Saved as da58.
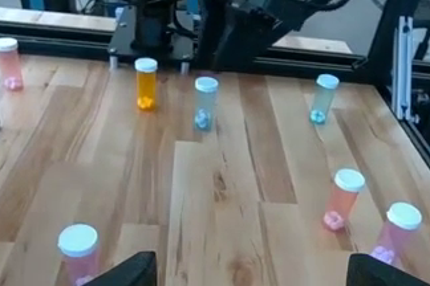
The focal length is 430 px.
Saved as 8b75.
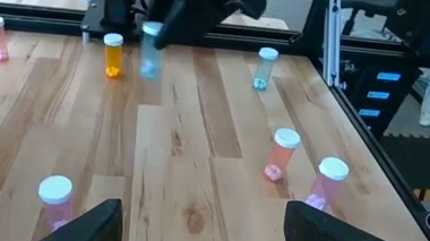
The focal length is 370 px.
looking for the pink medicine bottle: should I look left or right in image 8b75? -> Left.
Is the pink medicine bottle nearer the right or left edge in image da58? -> Right.
